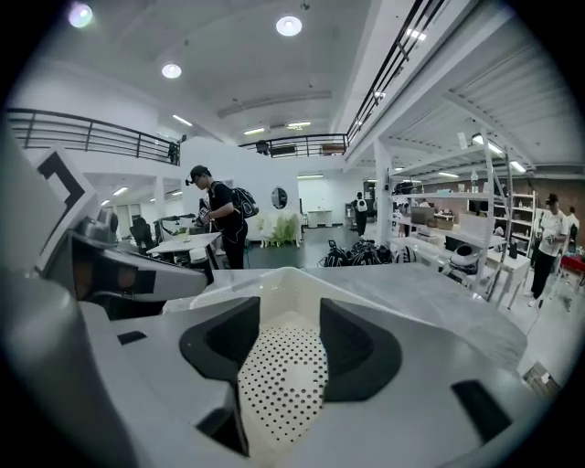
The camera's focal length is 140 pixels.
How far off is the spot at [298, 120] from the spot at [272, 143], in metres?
1.313 m.
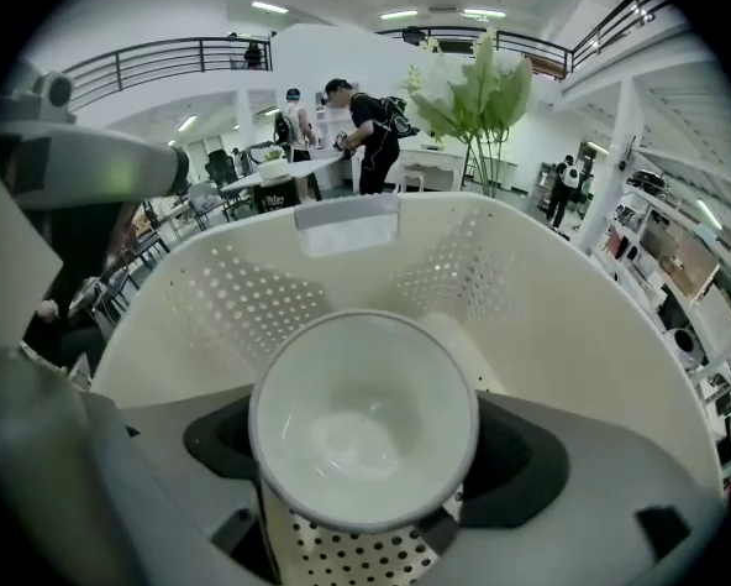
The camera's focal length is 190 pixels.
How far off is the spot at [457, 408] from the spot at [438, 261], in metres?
0.124 m.
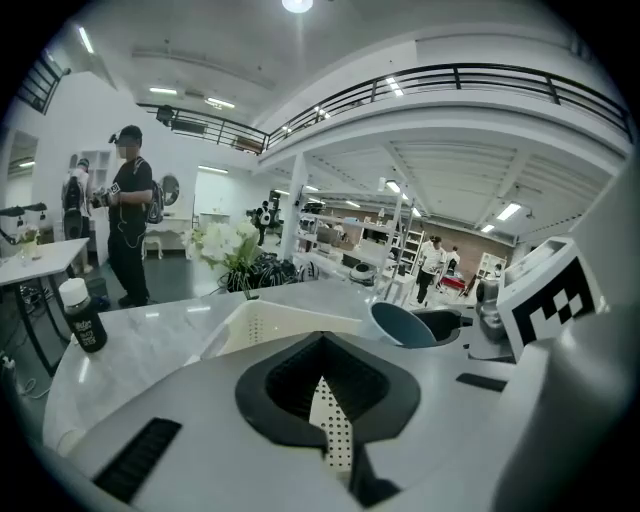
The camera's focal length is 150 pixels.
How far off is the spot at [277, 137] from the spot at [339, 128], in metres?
2.903 m.
